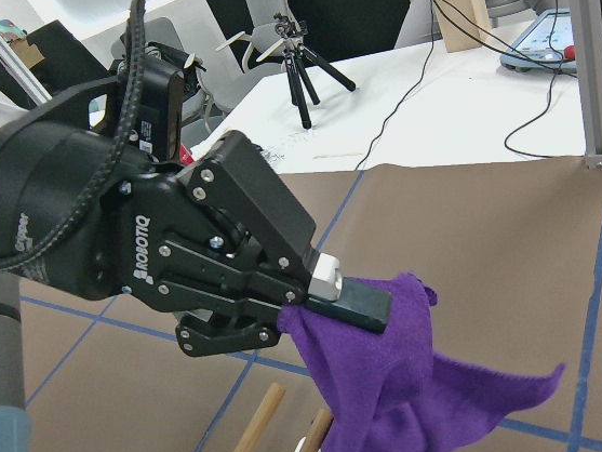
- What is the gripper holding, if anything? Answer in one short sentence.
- The gripper is holding a piece of purple cloth.
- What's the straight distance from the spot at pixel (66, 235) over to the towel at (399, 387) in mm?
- ~158 mm.
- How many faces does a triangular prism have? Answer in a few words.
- Five faces
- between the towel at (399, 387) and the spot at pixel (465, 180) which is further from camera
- The spot at pixel (465, 180).
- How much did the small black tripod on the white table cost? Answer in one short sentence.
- I can't tell the tripod's price from the photo.
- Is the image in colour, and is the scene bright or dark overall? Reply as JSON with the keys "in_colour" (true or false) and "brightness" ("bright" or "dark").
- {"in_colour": true, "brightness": "bright"}
